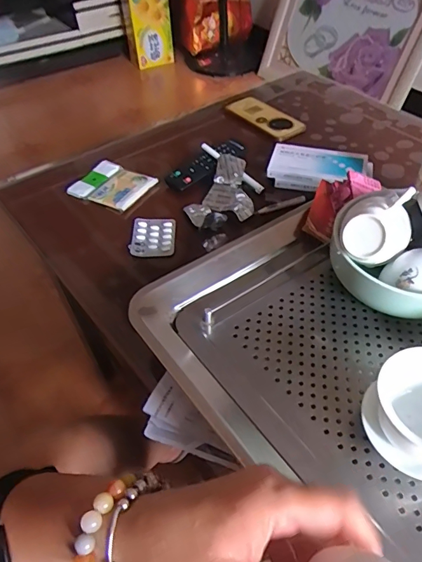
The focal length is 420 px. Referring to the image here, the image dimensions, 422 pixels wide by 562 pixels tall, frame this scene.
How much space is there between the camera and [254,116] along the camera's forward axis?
84.4 cm

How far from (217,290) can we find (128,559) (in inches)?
12.65

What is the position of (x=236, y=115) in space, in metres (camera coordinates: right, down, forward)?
(0.051, -0.322, 0.837)

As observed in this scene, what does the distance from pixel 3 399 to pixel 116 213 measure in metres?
0.733

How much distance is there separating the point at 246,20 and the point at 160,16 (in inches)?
18.44

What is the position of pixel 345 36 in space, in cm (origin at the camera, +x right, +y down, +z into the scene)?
(61.8, -111.5, 196.4)

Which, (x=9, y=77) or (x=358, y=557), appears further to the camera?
(x=9, y=77)

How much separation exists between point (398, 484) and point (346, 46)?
6.897 ft

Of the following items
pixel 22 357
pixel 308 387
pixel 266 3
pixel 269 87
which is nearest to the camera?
pixel 308 387

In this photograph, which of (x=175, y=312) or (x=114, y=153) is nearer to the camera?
(x=175, y=312)

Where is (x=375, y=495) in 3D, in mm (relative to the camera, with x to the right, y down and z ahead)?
(134, 174, 319)

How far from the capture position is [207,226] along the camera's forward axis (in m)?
0.619

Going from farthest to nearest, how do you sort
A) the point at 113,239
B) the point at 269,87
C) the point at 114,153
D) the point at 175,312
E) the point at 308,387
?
the point at 269,87 > the point at 114,153 > the point at 113,239 > the point at 175,312 > the point at 308,387

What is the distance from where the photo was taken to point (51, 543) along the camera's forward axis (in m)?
0.222

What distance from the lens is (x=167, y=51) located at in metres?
2.386

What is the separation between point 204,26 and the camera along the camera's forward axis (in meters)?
2.352

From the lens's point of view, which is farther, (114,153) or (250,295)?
(114,153)

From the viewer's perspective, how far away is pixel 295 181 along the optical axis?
0.689 m

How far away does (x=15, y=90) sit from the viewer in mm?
2162

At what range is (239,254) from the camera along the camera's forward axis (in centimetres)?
50.2

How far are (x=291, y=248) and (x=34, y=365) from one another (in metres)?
0.879

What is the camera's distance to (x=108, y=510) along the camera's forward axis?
0.212 m

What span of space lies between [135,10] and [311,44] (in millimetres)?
903
